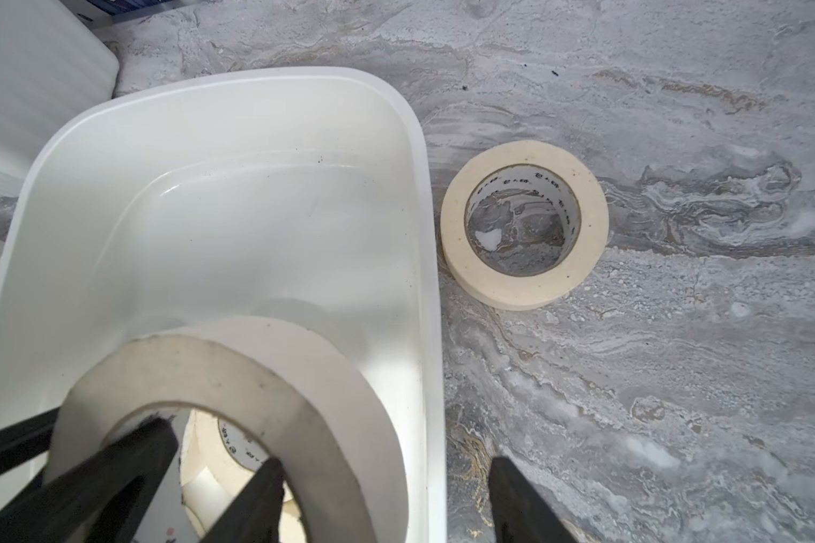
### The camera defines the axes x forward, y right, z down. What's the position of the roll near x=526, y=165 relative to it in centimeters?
(27.7, 10.5, -7.9)

